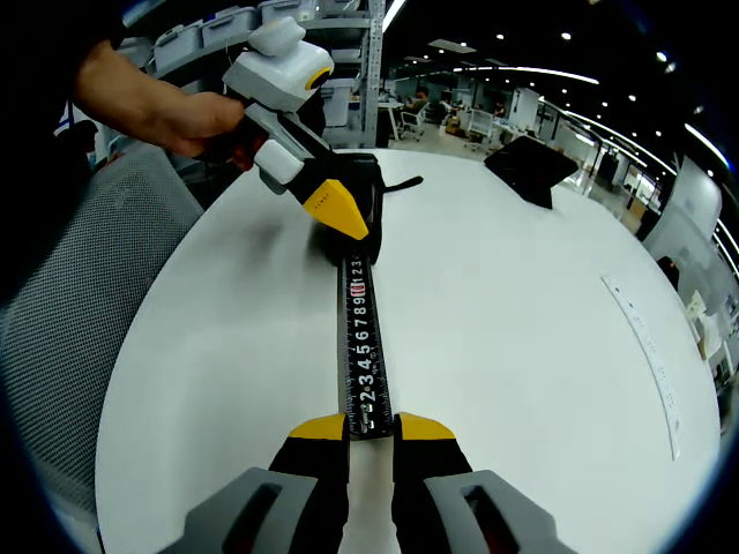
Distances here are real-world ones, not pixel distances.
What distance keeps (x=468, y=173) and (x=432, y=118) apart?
5.342 m

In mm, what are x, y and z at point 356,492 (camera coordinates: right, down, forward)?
(-9, 108, 100)

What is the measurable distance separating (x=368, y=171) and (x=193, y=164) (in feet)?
4.155

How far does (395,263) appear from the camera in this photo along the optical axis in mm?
224

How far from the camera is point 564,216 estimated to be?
1.201 ft

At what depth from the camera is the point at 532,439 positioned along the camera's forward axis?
11.8cm

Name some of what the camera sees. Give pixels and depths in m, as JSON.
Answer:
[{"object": "blade", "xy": [364, 347], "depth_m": 0.141}]

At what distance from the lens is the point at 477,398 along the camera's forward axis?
14.1 cm

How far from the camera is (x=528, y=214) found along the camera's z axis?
13.33 inches

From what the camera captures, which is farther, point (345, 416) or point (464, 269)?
point (464, 269)

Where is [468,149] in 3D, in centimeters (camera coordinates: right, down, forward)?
(165.1, -250.7, 349.9)

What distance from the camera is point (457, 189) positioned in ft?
1.188

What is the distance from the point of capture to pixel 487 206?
1.092 feet

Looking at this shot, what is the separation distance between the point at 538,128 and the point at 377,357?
19.549ft

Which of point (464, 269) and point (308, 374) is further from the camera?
point (464, 269)

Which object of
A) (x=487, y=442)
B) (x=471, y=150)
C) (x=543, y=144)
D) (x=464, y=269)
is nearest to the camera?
(x=487, y=442)

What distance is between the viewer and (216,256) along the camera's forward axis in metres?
0.223

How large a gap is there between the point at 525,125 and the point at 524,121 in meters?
0.083
